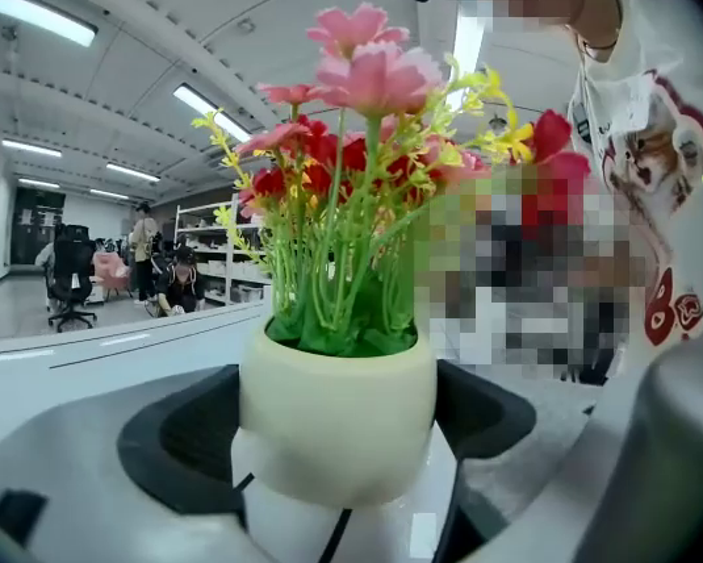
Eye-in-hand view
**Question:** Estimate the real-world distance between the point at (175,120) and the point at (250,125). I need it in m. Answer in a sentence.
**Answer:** From the point at (175,120) to the point at (250,125) it is 1.24 m.

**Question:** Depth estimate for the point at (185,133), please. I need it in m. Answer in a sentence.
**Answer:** The camera depth at the point at (185,133) is 2.18 m.

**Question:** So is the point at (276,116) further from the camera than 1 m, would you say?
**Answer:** yes

